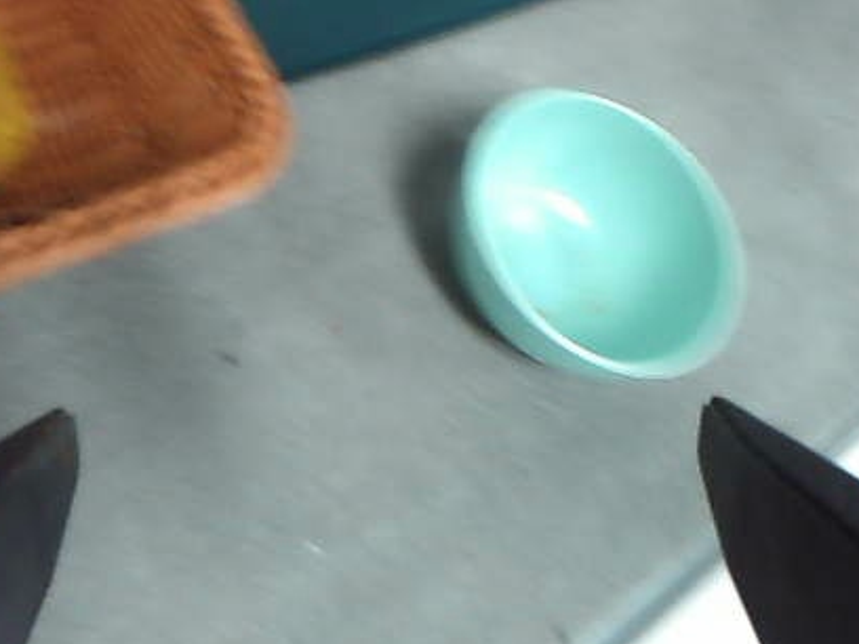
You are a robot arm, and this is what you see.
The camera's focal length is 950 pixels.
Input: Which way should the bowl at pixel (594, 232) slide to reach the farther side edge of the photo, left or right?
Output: Left
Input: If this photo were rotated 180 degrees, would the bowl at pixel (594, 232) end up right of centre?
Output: No
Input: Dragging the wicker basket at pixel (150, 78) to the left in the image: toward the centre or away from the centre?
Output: Away from the centre
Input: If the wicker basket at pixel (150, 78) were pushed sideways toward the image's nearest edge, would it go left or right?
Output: Left
